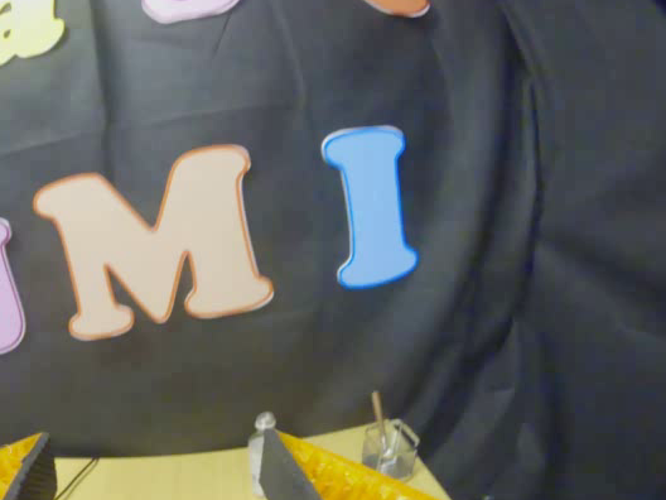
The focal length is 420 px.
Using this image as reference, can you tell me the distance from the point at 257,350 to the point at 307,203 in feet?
1.028

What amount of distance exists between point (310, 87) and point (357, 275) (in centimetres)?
39.6

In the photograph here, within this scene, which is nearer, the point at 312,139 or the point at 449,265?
the point at 312,139

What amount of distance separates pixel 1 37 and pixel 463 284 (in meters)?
1.081

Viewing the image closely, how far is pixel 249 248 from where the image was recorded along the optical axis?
2.249ft

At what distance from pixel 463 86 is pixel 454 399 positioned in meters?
0.776

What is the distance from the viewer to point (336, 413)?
0.797 m

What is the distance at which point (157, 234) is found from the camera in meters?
0.625

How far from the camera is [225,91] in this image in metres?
0.643

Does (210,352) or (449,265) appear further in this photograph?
(449,265)

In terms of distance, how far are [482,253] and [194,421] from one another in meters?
0.717

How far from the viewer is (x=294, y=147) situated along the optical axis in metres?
0.695

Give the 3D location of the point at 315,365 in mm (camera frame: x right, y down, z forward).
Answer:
(-22, 250, 763)

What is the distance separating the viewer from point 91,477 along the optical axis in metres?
0.579

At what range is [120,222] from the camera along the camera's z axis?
1.965ft

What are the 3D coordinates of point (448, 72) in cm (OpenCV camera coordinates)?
(29.9, -42.1, 79.5)

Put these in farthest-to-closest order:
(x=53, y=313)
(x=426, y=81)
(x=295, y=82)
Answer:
(x=426, y=81) → (x=295, y=82) → (x=53, y=313)

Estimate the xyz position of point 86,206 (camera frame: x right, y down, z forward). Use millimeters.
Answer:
(-401, -89, 573)

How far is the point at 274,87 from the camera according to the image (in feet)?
2.209

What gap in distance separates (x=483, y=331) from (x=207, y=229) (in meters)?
0.663

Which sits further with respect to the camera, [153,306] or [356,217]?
[356,217]

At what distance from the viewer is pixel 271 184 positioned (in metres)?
0.687

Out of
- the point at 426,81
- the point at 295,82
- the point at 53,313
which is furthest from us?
the point at 426,81
